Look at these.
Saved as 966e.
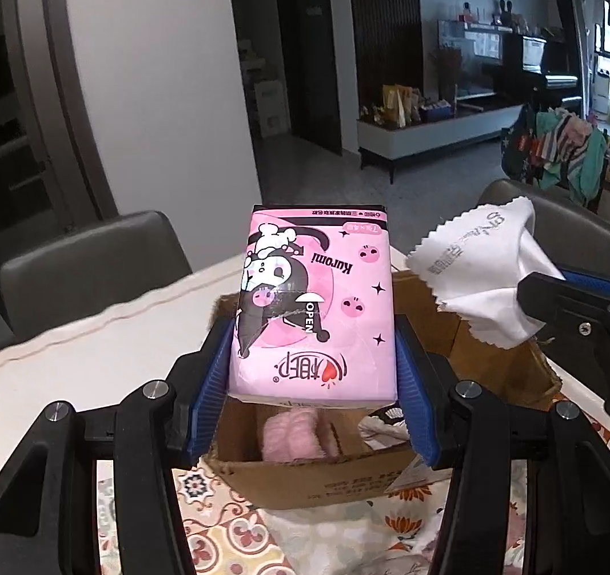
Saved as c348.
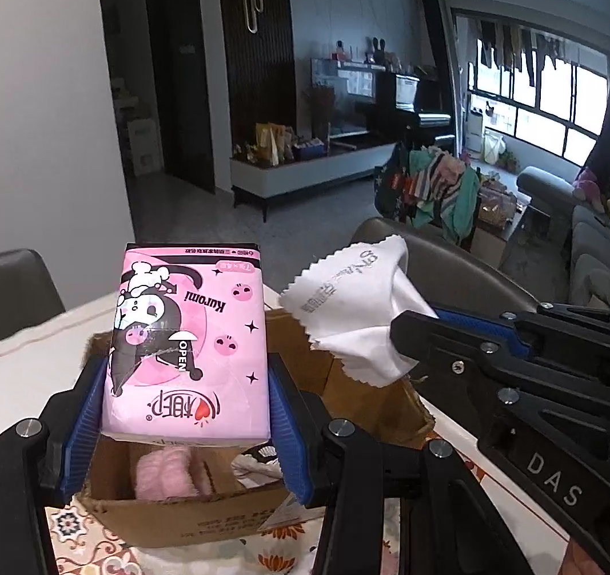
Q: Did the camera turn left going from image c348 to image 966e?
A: yes
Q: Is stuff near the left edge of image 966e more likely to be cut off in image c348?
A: yes
